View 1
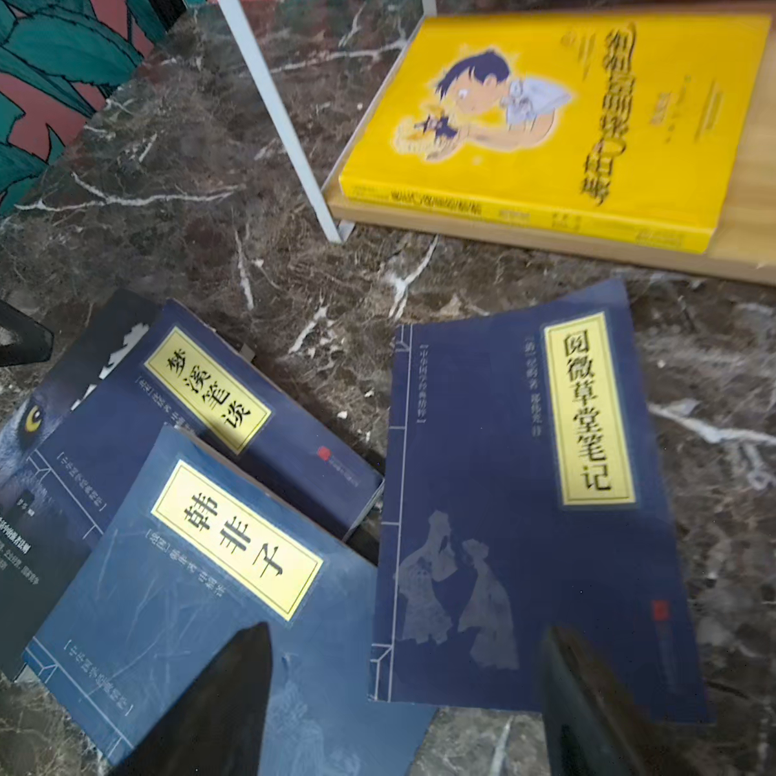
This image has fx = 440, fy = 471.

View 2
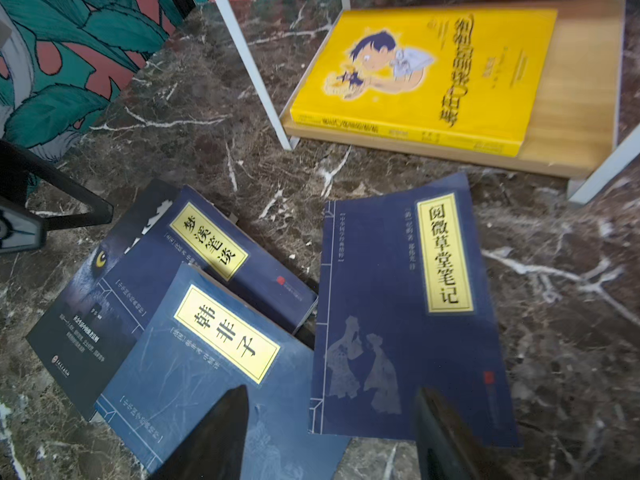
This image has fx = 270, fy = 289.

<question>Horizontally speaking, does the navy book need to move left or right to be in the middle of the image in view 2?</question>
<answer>right</answer>
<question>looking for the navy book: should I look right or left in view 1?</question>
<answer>left</answer>
